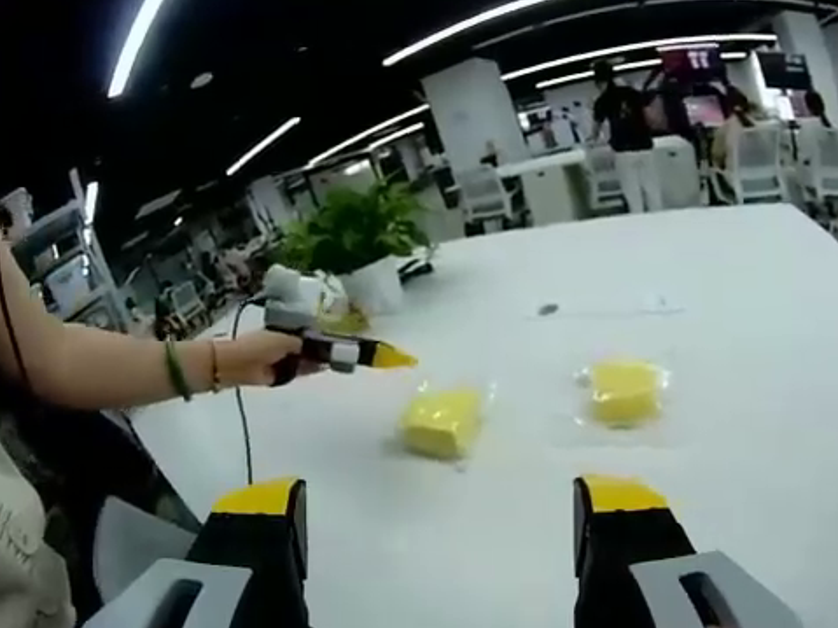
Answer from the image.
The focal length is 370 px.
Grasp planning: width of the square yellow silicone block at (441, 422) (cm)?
~9.4 centimetres
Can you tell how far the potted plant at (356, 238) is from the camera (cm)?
~79.1 centimetres
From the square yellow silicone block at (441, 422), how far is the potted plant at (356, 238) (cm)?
~51.6 centimetres
